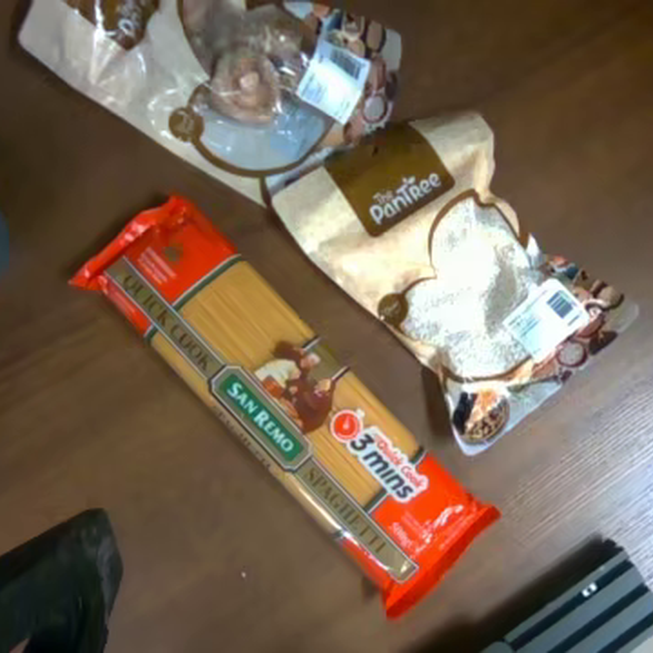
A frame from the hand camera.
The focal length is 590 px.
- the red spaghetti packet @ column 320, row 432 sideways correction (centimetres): 6 left
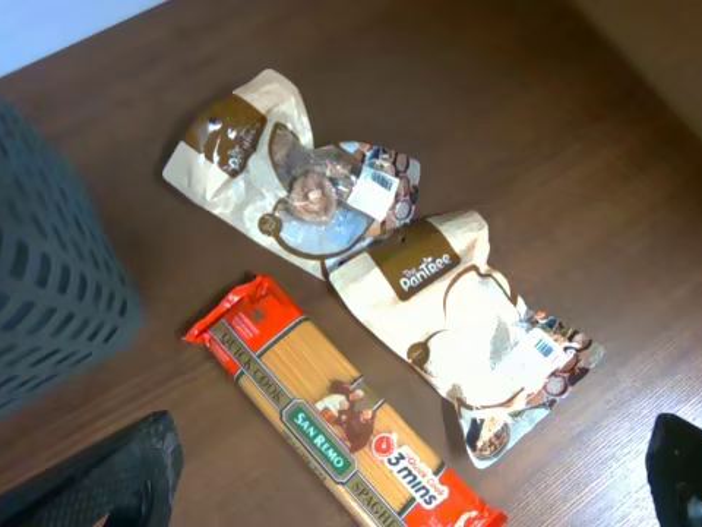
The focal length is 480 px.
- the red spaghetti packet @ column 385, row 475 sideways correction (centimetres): 3 left
